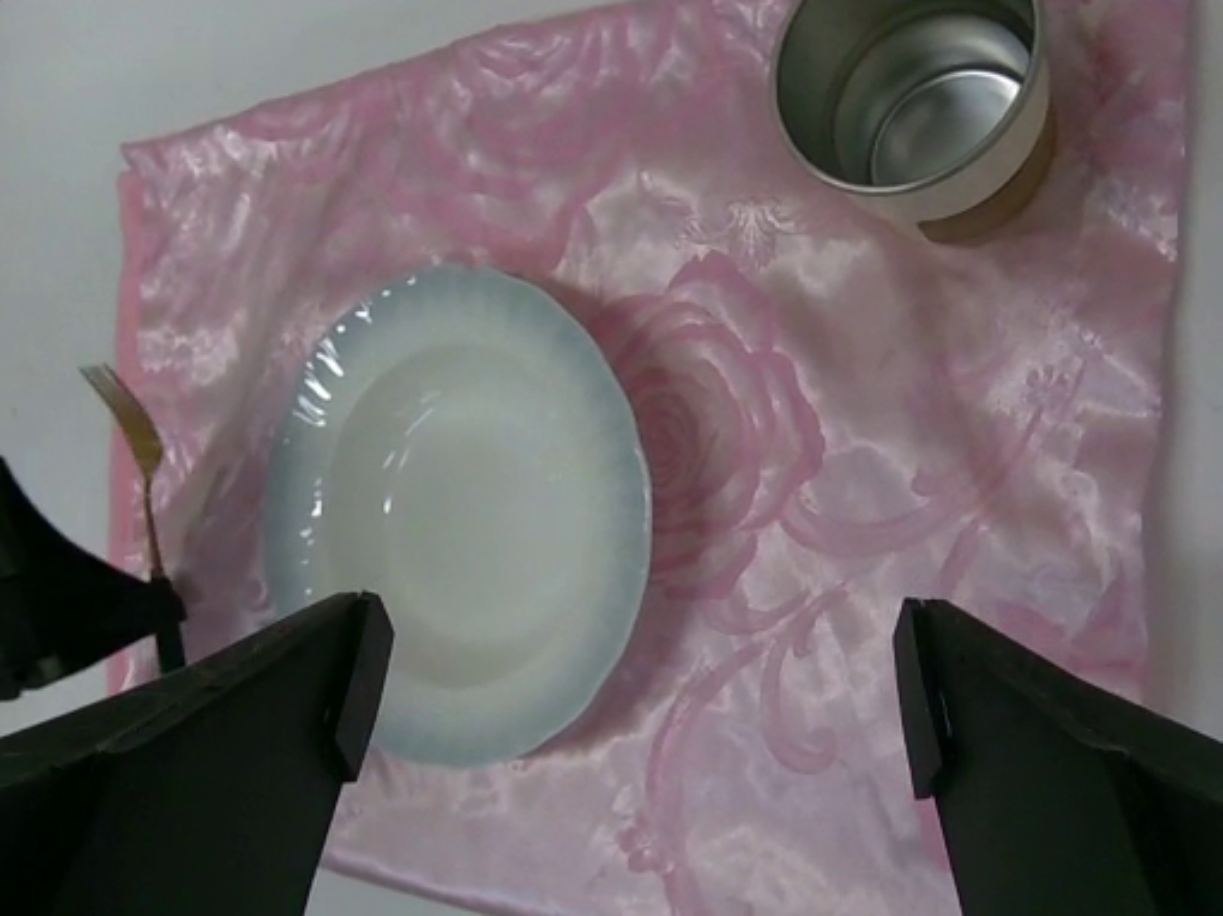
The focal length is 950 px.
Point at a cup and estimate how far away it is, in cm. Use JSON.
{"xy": [910, 82], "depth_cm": 31.6}
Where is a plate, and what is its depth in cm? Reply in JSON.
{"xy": [456, 468], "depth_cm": 42.5}
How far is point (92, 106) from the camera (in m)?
0.576
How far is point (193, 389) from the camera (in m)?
0.520
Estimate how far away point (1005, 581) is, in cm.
31.4
